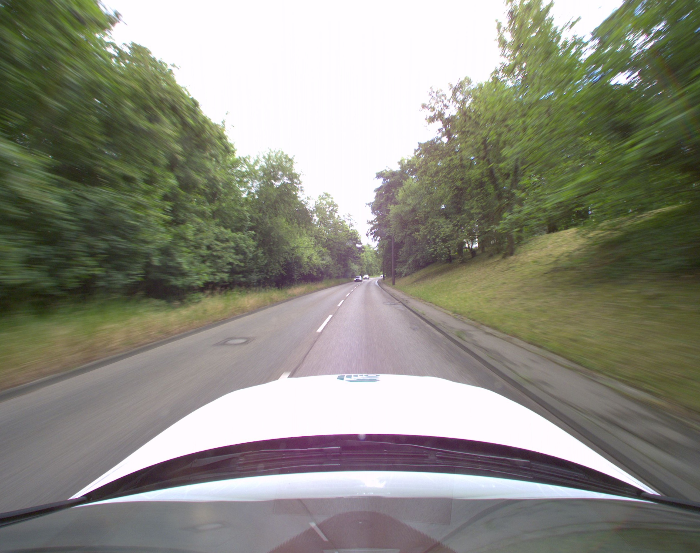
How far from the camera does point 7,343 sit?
12.3 feet

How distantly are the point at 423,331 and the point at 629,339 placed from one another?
3.86m

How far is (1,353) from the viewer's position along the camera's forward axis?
3.56m

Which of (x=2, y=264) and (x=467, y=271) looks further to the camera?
(x=467, y=271)

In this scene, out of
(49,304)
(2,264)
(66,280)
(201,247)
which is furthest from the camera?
(201,247)

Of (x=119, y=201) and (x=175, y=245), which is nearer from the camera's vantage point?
(x=119, y=201)

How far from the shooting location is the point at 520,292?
29.3 ft

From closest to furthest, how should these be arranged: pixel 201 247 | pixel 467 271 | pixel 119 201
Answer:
pixel 119 201, pixel 201 247, pixel 467 271

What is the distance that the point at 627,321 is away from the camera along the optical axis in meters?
4.65

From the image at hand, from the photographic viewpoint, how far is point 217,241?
480 inches

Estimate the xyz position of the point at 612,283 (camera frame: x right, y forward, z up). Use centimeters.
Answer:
(634, 646, -22)

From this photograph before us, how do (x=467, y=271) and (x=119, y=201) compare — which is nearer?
(x=119, y=201)

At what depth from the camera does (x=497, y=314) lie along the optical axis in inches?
290

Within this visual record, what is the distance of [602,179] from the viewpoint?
4.81 metres

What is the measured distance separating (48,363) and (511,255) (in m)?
18.6

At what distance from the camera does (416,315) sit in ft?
32.0

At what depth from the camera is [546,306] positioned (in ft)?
22.1

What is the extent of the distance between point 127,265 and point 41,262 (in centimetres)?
226

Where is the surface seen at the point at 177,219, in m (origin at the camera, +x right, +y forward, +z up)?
(-6.96, 10.25, 2.13)

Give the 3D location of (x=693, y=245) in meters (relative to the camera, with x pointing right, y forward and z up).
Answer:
(6.90, 5.33, 0.60)

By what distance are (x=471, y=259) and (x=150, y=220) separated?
23.2 m

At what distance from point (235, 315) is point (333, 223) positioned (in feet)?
129

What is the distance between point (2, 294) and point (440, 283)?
17723 millimetres
